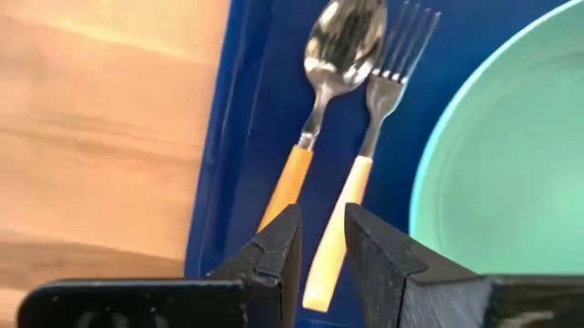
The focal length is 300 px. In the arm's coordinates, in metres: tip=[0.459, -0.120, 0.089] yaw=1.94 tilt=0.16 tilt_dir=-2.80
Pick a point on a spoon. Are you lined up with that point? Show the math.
Spoon: at (345, 39)
Going straight down, the gripper lands at: (312, 166)
Gap right in the picture ≈ 0.018 m
Gap up in the picture ≈ 0.078 m
Picture right, in the arm's axes = (cos(yaw), sin(yaw)) = (cos(1.94), sin(1.94)) = (-0.361, 0.933)
Picture up, in the arm's axes = (-sin(yaw), cos(yaw)) = (-0.933, -0.361)
Move = gap right · picture right + gap up · picture up = 0.018 · (-0.361, 0.933) + 0.078 · (-0.933, -0.361) = (-0.079, -0.011) m
Goal = tip + move = (0.459, -0.120) + (-0.079, -0.011) = (0.380, -0.131) m
Distance to move = √((-0.079)² + (-0.011)²) = 0.080 m
Lined up (within 0.02 m)? 0.080 ≥ 0.02, so no
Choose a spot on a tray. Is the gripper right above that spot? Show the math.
Tray: at (265, 94)
Going straight down, the gripper lands at: (312, 166)
Gap right in the picture ≈ -0.030 m
Gap up in the picture ≈ 0.047 m
Picture right, in the arm's axes = (cos(yaw), sin(yaw)) = (cos(1.94), sin(1.94)) = (-0.361, 0.933)
Picture up, in the arm's axes = (-sin(yaw), cos(yaw)) = (-0.933, -0.361)
Move = gap right · picture right + gap up · picture up = -0.030 · (-0.361, 0.933) + 0.047 · (-0.933, -0.361) = (-0.033, -0.045) m
Goal = tip + move = (0.459, -0.120) + (-0.033, -0.045) = (0.426, -0.165) m
Distance to move = √((-0.033)² + (-0.045)²) = 0.056 m
Lined up (within 0.02 m)? 0.056 ≥ 0.02, so no
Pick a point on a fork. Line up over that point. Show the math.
Fork: at (408, 36)
Going straight down, the gripper lands at: (312, 166)
Gap right in the picture ≈ 0.060 m
Gap up in the picture ≈ 0.082 m
Picture right, in the arm's axes = (cos(yaw), sin(yaw)) = (cos(1.94), sin(1.94)) = (-0.361, 0.933)
Picture up, in the arm's axes = (-sin(yaw), cos(yaw)) = (-0.933, -0.361)
Move = gap right · picture right + gap up · picture up = 0.060 · (-0.361, 0.933) + 0.082 · (-0.933, -0.361) = (-0.098, 0.026) m
Goal = tip + move = (0.459, -0.120) + (-0.098, 0.026) = (0.361, -0.094) m
Distance to move = √((-0.098)² + 0.026²) = 0.101 m
Lined up already (within 0.02 m)? 0.101 ≥ 0.02, so no
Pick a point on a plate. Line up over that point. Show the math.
Plate: at (497, 199)
Going straight down, the gripper lands at: (312, 166)
Gap right in the picture ≈ 0.131 m
Gap up in the picture ≈ -0.024 m
Picture right, in the arm's axes = (cos(yaw), sin(yaw)) = (cos(1.94), sin(1.94)) = (-0.361, 0.933)
Picture up, in the arm's axes = (-sin(yaw), cos(yaw)) = (-0.933, -0.361)
Move = gap right · picture right + gap up · picture up = 0.131 · (-0.361, 0.933) + (-0.024) · (-0.933, -0.361) = (-0.025, 0.131) m
Goal = tip + move = (0.459, -0.120) + (-0.025, 0.131) = (0.434, 0.011) m
Distance to move = √((-0.025)² + 0.131²) = 0.133 m
Lined up already (within 0.02 m)? 0.133 ≥ 0.02, so no
